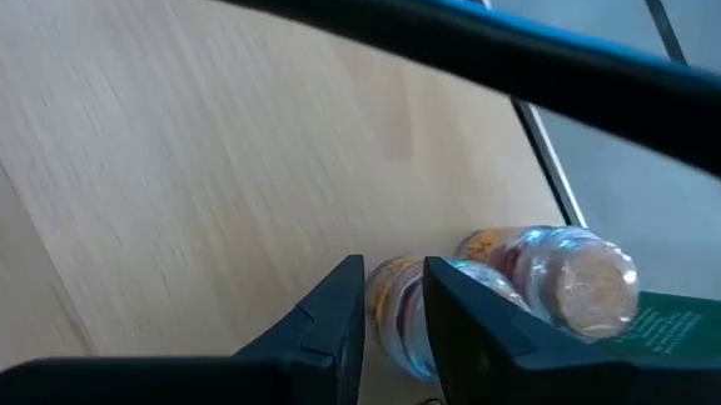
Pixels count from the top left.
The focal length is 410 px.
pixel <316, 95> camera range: 0.155 meters
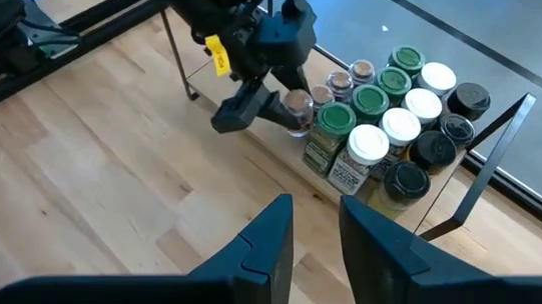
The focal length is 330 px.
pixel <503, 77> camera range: 1.642 meters
